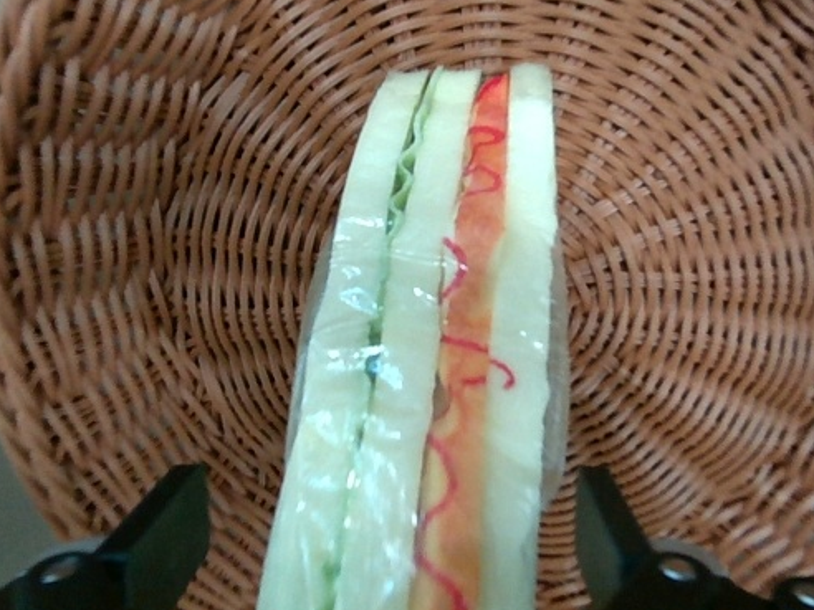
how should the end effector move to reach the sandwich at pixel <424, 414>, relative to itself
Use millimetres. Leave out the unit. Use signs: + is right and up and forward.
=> +8, +32, -36
